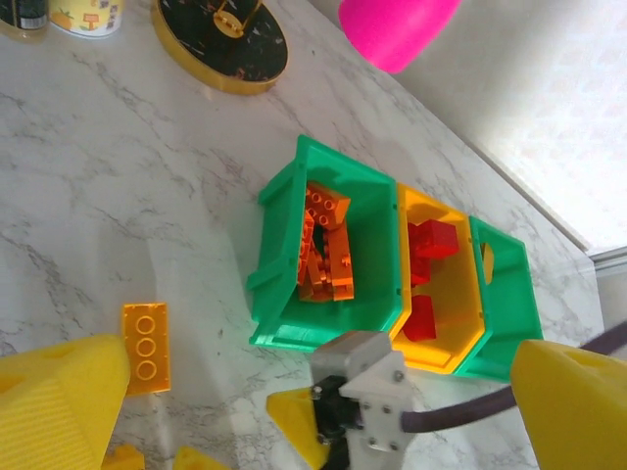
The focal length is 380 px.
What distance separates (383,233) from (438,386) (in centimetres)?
20.5

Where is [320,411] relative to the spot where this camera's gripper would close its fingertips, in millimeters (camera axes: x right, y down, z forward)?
(3, 51, 78)

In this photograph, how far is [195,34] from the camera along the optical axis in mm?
389

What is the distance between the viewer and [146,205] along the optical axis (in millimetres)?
323

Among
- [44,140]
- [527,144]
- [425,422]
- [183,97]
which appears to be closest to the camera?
[425,422]

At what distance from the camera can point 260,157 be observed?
41.0cm

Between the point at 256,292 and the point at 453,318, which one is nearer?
the point at 256,292

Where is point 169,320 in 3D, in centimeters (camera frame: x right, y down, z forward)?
(-11.2, 6.9, 30.2)

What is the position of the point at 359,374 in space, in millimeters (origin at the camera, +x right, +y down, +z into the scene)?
(21, 62, 169)

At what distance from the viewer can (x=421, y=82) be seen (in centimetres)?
63.9

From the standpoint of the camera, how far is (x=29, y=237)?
26.7 centimetres

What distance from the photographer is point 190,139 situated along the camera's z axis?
368 mm

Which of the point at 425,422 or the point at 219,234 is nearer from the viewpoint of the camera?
the point at 425,422

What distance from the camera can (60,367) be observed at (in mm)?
72

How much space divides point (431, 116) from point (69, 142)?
54.1 centimetres

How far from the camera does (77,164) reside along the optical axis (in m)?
0.302

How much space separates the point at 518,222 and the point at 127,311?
67.4 cm

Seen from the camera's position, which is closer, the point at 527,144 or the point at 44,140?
the point at 44,140

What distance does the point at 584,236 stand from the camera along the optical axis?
843 mm

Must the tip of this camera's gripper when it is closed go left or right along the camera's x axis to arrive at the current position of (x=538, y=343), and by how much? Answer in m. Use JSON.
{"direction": "right", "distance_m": 0.051}

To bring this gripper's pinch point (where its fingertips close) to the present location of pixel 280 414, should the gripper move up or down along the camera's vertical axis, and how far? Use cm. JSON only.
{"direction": "down", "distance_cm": 9.6}

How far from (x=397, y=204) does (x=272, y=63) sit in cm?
21.8

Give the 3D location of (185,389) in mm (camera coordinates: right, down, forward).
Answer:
(-97, 119, 292)

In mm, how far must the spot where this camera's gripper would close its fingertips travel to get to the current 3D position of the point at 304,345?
240

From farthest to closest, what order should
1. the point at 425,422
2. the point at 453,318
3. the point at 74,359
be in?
the point at 453,318 → the point at 425,422 → the point at 74,359

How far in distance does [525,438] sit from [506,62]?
538 mm

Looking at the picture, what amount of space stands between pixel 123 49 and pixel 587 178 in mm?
786
